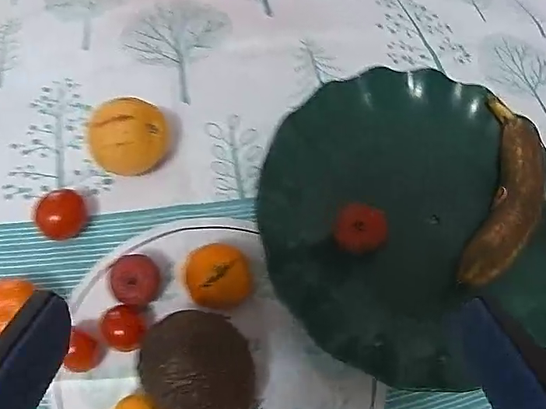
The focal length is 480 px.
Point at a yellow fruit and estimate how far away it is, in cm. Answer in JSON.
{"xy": [129, 135], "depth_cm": 29.2}
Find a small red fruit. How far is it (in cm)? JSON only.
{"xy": [361, 227], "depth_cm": 28.3}
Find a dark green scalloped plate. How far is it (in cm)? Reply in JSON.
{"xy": [419, 180], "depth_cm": 32.9}
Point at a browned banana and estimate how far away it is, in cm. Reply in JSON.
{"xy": [512, 196], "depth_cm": 29.4}
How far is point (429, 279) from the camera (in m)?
0.291
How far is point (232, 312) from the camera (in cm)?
28.3
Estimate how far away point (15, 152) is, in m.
0.334
